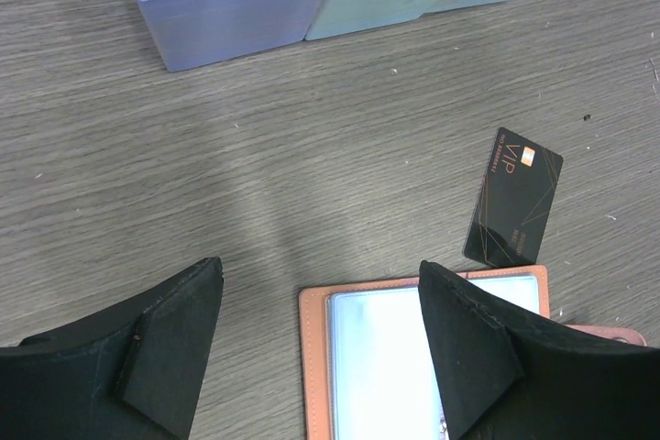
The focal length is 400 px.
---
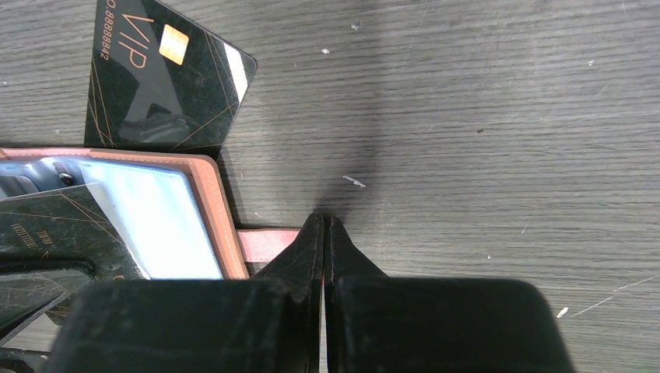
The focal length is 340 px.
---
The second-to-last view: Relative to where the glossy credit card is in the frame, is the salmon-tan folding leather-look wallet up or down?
Down.
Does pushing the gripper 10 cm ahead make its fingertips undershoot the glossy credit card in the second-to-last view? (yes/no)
No.
